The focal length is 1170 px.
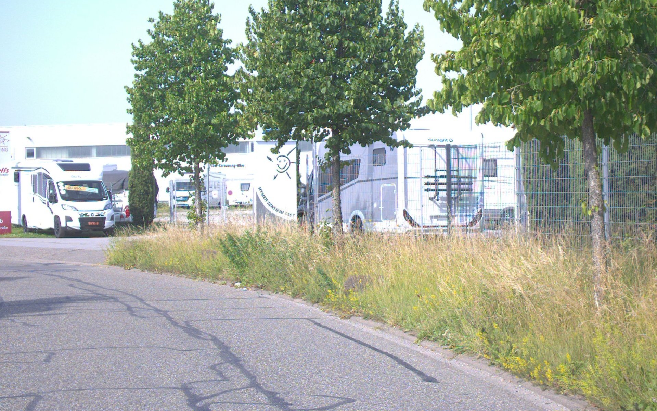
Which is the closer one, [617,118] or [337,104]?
[617,118]

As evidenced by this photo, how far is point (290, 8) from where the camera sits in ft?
58.1

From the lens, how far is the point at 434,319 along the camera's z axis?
1167 centimetres

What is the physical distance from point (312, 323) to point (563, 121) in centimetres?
395

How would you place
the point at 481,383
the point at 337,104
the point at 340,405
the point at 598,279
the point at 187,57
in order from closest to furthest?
the point at 340,405 < the point at 481,383 < the point at 598,279 < the point at 337,104 < the point at 187,57

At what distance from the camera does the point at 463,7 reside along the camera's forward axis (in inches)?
410

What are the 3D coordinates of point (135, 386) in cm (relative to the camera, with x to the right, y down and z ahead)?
(-139, 134, 855)

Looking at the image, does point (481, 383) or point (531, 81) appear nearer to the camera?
point (481, 383)

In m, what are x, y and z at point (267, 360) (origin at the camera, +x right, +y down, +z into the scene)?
(-0.50, 1.34, 9.98)

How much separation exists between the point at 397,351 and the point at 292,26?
301 inches

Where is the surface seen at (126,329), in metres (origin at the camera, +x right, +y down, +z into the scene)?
(-2.07, 1.32, 12.10)

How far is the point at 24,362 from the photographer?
9931 millimetres

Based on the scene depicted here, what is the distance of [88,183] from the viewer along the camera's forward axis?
42.6m

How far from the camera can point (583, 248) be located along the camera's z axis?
1130 cm

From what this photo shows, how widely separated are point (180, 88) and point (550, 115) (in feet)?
47.9

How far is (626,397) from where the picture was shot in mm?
7275

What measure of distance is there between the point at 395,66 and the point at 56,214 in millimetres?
27701

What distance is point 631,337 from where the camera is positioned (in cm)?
774

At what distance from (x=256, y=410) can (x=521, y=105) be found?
13.5 ft

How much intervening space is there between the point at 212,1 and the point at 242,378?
16.3 meters

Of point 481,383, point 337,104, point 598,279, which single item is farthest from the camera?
point 337,104

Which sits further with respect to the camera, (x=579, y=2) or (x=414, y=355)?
(x=414, y=355)

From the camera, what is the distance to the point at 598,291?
9675mm
